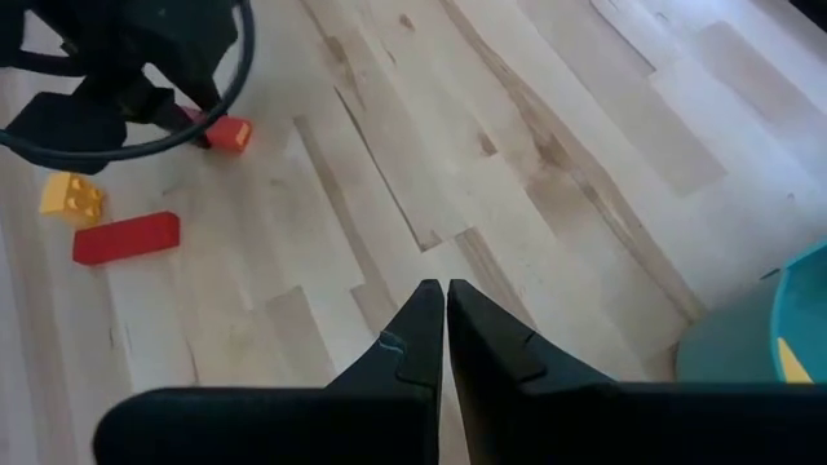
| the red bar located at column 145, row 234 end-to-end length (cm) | 7.8 |
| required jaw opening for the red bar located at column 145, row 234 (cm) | 2.7 |
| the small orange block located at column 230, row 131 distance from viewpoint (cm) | 33.7 |
